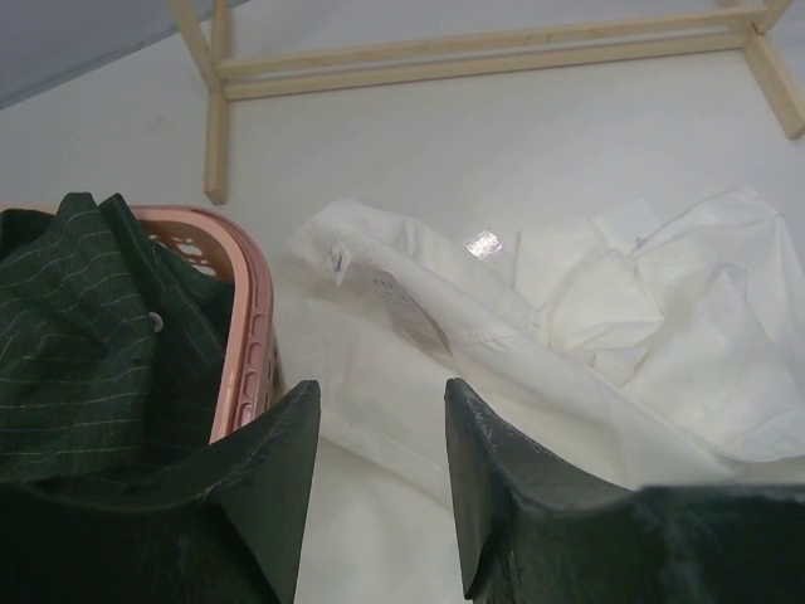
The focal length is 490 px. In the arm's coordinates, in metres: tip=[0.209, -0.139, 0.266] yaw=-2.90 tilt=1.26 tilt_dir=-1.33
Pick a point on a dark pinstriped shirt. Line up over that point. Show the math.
Dark pinstriped shirt: pixel (88, 340)
Going straight down, the gripper lands at: (397, 470)
Gap right in the picture ≈ -0.148 m
Gap up in the picture ≈ 0.045 m
Picture right, in the arm's axes = (cos(yaw), sin(yaw)) = (cos(-2.90), sin(-2.90)) = (-0.971, -0.239)
Picture up, in the arm's axes = (-sin(yaw), cos(yaw)) = (0.239, -0.971)
Move = gap right * picture right + gap up * picture up = -0.148 * (-0.971, -0.239) + 0.045 * (0.239, -0.971) = (0.154, -0.008) m
Target = tip + move = (0.209, -0.139) + (0.154, -0.008) = (0.363, -0.147) m
Distance to move = sqrt(0.154^2 + (-0.008)^2) = 0.154 m
Already lined up (within 0.02 m)? 0.154 >= 0.02, so no
